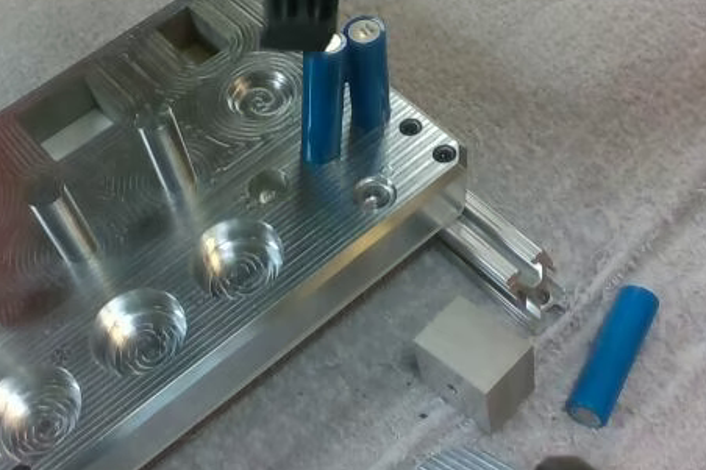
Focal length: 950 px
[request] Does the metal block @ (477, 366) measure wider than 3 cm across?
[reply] Yes.
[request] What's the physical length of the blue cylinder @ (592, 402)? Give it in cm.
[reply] 6.8
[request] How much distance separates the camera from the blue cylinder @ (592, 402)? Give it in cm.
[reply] 39.6
